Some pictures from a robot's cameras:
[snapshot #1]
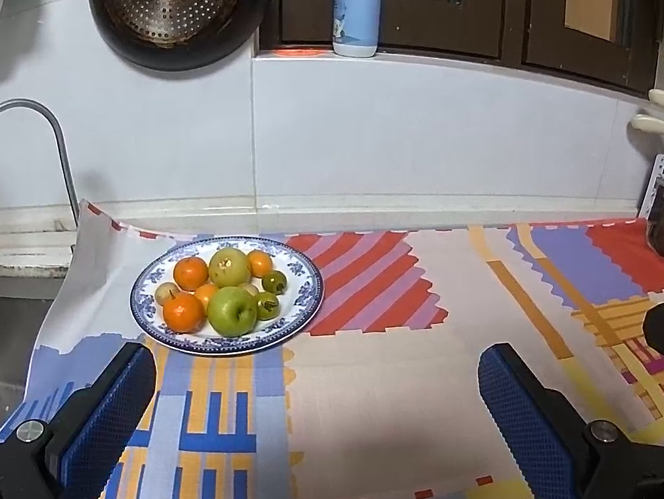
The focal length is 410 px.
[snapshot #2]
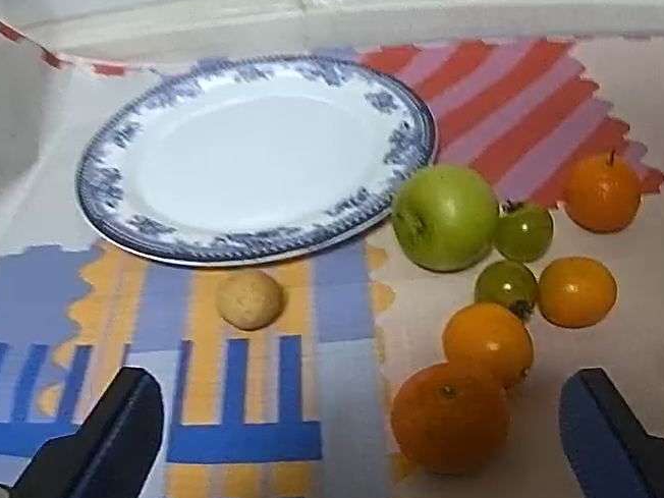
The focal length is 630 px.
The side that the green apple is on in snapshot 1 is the left.
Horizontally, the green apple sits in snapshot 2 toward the right.
